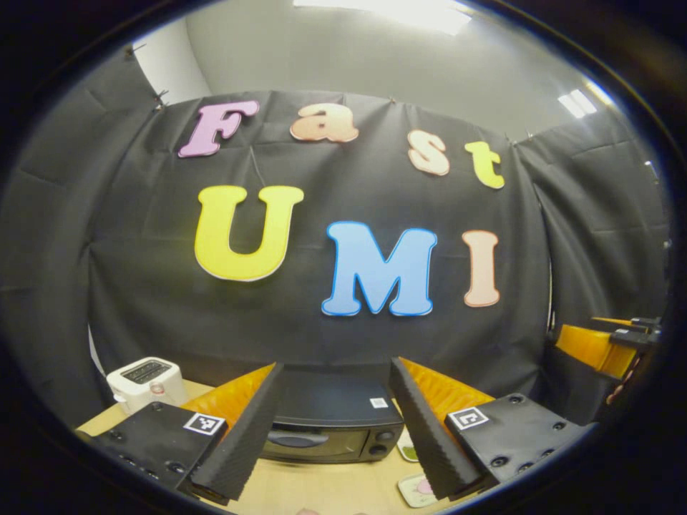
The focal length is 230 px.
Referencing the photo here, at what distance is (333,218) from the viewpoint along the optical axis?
70.7 centimetres

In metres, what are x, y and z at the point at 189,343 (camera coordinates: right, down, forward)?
(-0.492, 0.316, 0.569)

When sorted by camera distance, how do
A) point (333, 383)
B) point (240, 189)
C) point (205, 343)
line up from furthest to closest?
point (240, 189), point (205, 343), point (333, 383)

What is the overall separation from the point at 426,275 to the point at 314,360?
472 mm

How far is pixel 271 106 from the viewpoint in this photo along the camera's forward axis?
0.72 m

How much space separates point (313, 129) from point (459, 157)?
610 mm

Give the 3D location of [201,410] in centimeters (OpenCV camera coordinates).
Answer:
(-6.5, 8.2, 6.8)

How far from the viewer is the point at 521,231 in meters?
0.78

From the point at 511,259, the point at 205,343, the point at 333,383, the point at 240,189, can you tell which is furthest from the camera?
the point at 511,259

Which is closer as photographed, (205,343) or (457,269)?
(205,343)

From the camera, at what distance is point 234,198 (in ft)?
2.17

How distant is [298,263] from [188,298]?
1.243 ft

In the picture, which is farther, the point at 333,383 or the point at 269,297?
the point at 269,297

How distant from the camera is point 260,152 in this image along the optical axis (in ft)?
2.27

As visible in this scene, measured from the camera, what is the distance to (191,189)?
642 millimetres

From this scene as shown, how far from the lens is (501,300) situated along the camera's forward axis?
0.74 m

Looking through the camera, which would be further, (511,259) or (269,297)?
(511,259)

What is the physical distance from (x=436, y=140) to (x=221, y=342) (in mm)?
1168

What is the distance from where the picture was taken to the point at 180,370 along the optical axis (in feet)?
1.82

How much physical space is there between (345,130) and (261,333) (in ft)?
2.78

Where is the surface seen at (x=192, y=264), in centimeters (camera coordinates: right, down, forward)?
(-47.0, 2.2, 60.6)

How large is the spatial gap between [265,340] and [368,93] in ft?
4.01

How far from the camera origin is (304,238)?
2.247 feet
